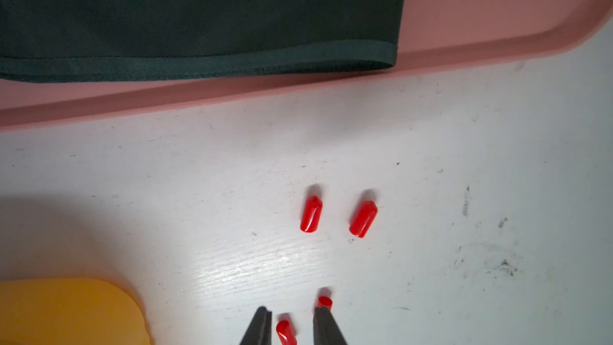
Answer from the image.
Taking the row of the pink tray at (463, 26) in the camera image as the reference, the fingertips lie below it.
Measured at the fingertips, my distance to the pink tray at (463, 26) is 167 mm.
